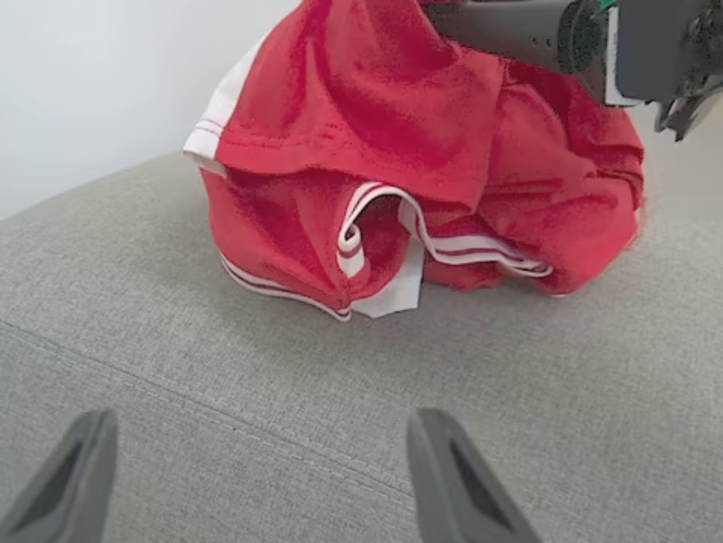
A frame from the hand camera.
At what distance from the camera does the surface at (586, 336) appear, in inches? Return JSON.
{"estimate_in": 14.5}
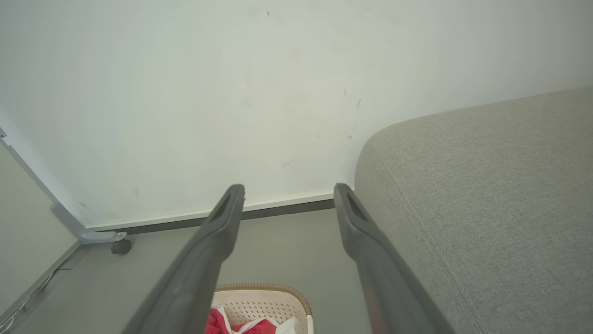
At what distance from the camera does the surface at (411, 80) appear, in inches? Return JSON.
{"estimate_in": 22.0}
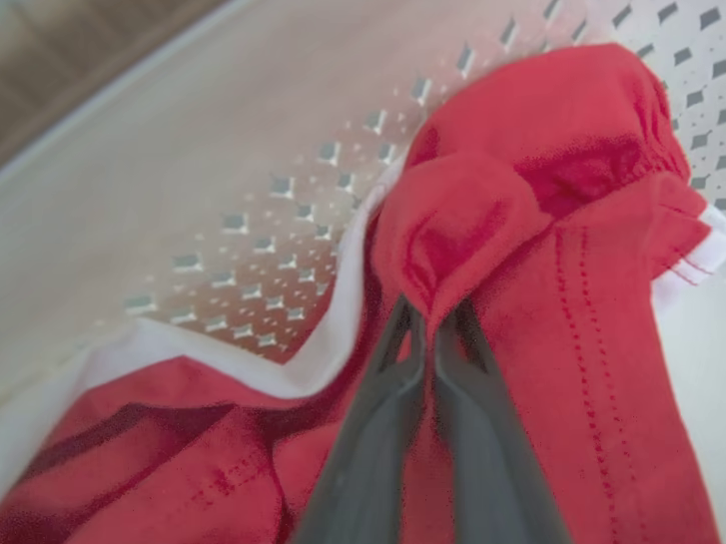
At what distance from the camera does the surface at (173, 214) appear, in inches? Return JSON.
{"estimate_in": 4.4}
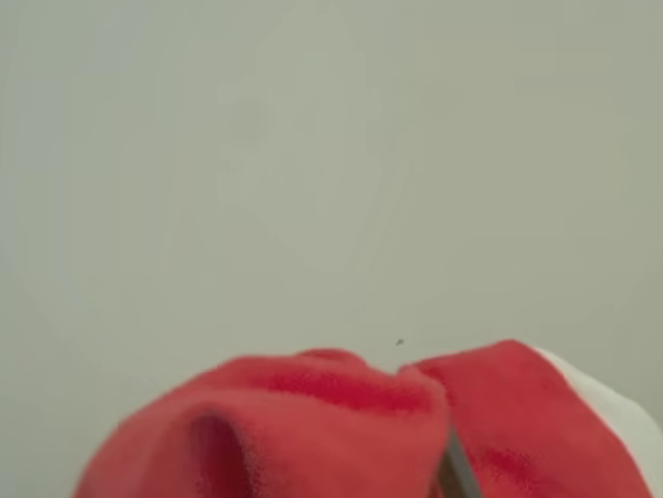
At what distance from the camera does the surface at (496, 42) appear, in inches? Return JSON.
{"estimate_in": 20.1}
